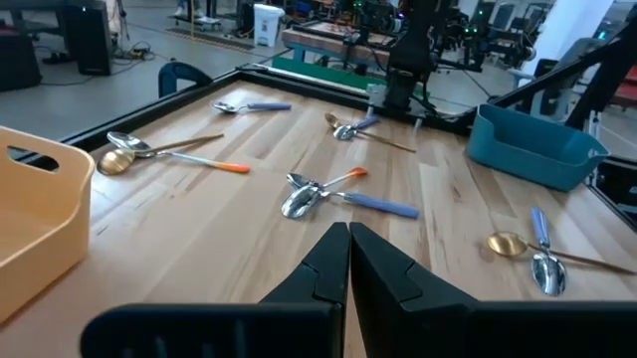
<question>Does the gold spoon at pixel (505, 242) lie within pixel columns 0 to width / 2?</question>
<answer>no</answer>
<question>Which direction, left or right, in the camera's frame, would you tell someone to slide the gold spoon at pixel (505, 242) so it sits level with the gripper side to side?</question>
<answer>left</answer>
